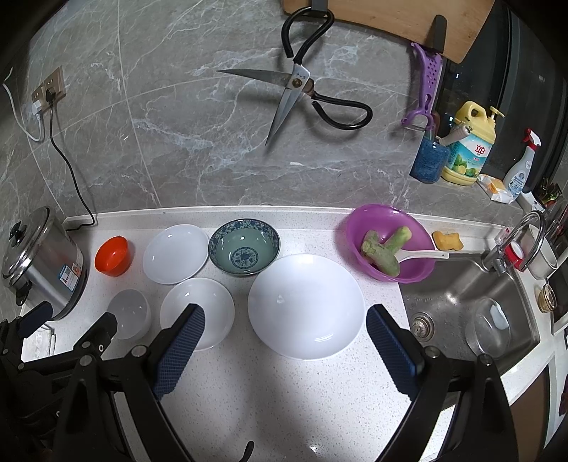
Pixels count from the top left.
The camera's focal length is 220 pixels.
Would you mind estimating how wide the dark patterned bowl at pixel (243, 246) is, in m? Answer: 0.147 meters.
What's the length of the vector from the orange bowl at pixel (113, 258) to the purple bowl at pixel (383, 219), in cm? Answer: 67.9 centimeters.
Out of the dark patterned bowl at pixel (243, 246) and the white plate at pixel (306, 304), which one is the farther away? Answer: The dark patterned bowl.
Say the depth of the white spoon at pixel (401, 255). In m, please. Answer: 0.431 meters.
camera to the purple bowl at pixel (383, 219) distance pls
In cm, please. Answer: 47.9 centimeters.
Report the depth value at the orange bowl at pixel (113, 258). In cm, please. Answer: 42.3 centimeters.
